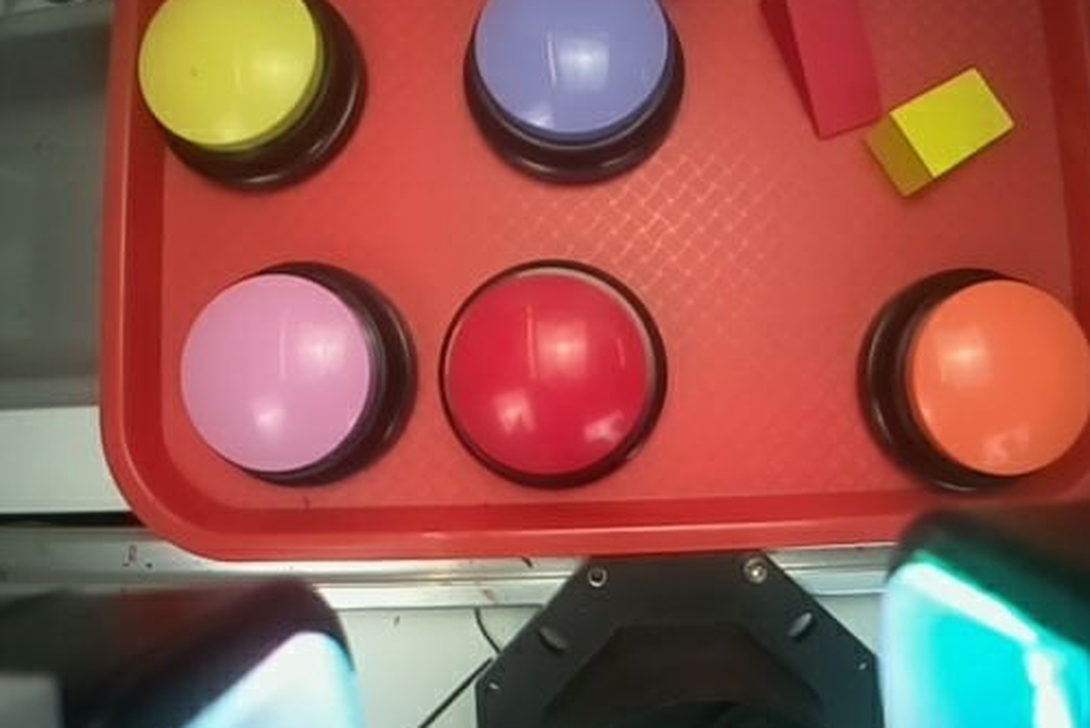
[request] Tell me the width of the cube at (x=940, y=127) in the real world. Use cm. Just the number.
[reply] 3.0
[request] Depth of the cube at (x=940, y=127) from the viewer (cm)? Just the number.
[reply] 27.8
